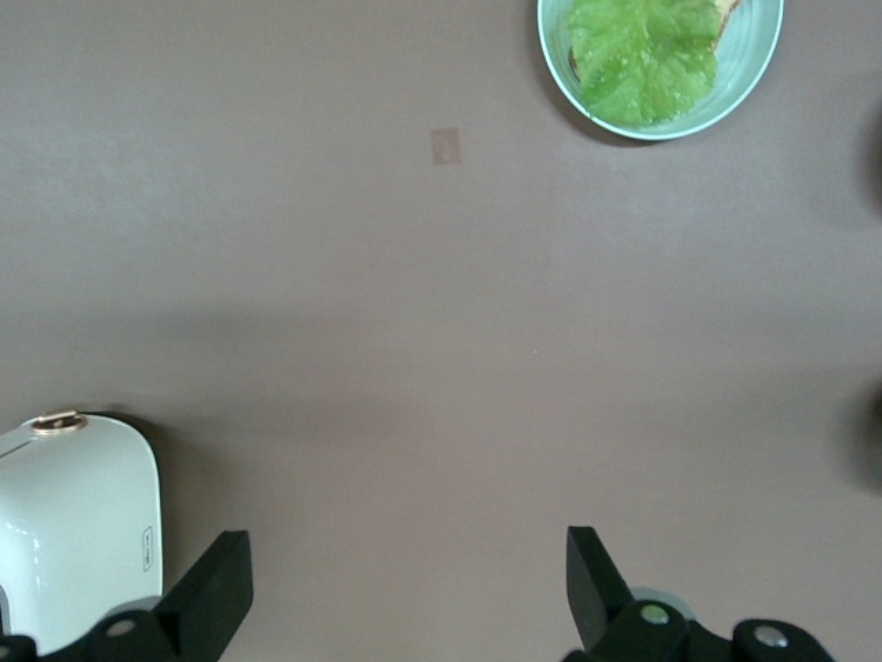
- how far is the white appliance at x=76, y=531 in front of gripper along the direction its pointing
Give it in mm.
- 225 mm
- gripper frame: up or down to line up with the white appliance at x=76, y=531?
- down
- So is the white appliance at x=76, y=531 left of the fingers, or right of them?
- left
